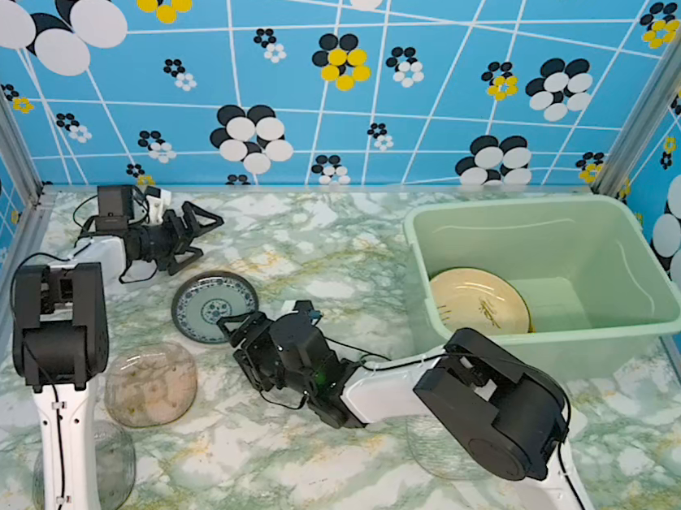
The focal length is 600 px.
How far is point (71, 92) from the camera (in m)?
1.09
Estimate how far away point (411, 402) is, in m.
0.65
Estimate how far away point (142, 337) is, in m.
1.02
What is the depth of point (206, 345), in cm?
99.5
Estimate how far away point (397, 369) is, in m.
0.67
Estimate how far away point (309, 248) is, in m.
1.14
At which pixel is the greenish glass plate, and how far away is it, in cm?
(114, 462), 87.9 cm
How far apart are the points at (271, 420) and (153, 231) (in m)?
0.36
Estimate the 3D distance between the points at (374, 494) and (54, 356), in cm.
49.0
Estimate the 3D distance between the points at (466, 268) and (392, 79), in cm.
36.3
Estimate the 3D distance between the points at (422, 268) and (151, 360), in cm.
46.0
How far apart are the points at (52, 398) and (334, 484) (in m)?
0.43
